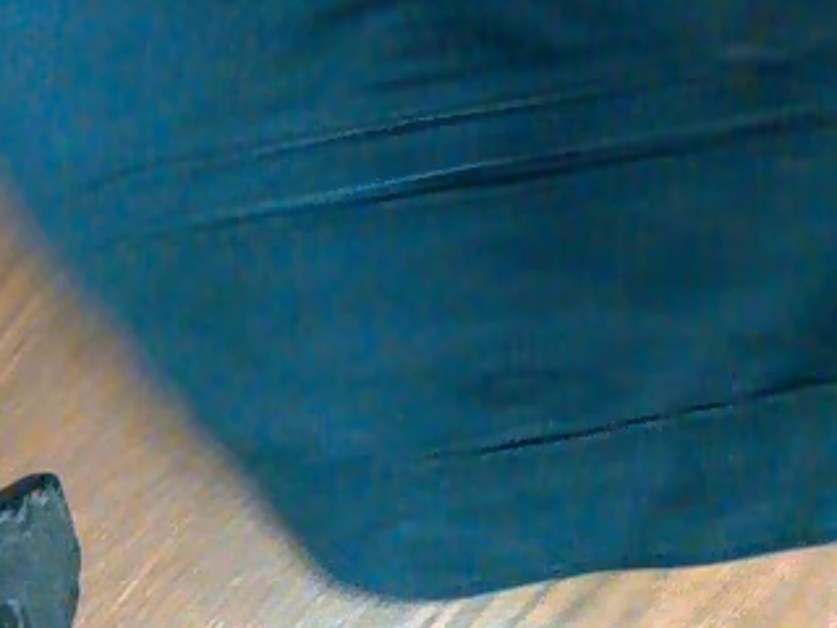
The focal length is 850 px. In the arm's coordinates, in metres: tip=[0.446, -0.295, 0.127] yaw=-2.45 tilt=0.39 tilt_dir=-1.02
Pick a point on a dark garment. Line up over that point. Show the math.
Dark garment: pixel (581, 187)
Spot straight below the gripper: (455, 345)
Error right in the image ≈ 0.027 m
Error up in the image ≈ 0.034 m
Image right, in the arm's axes = (cos(yaw), sin(yaw)) = (cos(-2.45), sin(-2.45)) = (-0.770, -0.638)
Image up, in the arm's axes = (-sin(yaw), cos(yaw)) = (0.638, -0.770)
Move = error right × image right + error up × image up = 0.027 × (-0.770, -0.638) + 0.034 × (0.638, -0.770) = (0.001, -0.043) m
New position = tip + move = (0.446, -0.295) + (0.001, -0.043) = (0.447, -0.338) m
Length of the move = √(0.001² + (-0.043)²) = 0.043 m
Lined up to begin with (within 0.02 m)? 0.043 ≥ 0.02, so no
